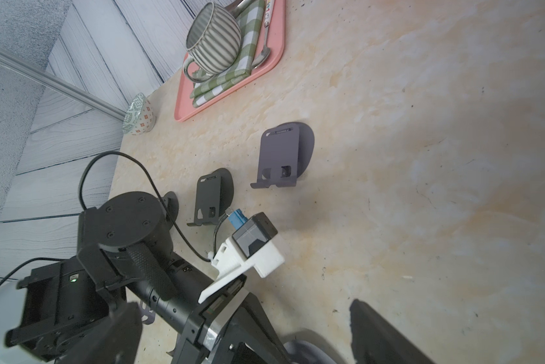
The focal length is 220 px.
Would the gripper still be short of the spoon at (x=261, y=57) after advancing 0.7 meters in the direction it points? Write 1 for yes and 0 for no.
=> 0
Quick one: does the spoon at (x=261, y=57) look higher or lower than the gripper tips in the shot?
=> higher
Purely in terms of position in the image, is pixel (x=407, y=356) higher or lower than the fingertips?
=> lower
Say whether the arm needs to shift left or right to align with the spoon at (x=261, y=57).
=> right
